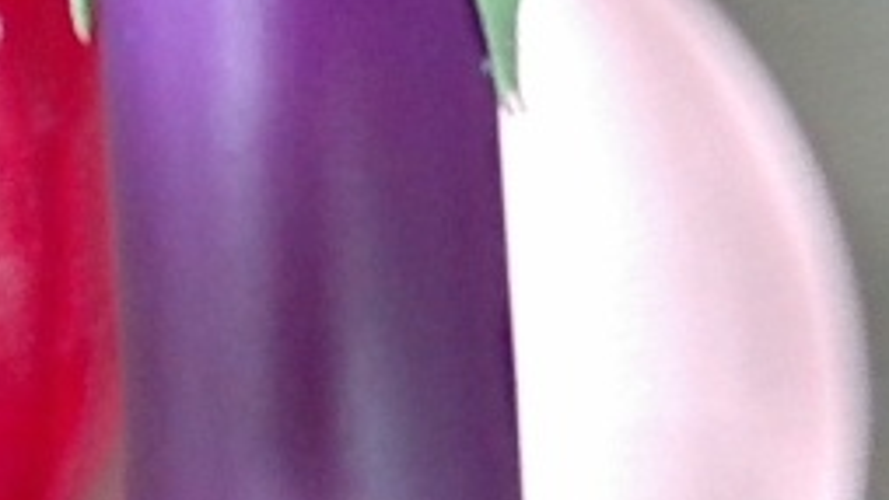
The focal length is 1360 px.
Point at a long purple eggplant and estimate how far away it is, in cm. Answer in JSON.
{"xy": [323, 480], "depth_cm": 10.9}
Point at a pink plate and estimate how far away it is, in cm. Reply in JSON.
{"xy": [691, 340], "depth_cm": 22.1}
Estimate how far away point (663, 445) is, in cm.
22.7
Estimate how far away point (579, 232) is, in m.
0.22
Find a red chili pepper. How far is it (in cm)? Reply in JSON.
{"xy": [5, 428], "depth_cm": 21.2}
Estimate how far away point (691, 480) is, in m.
0.23
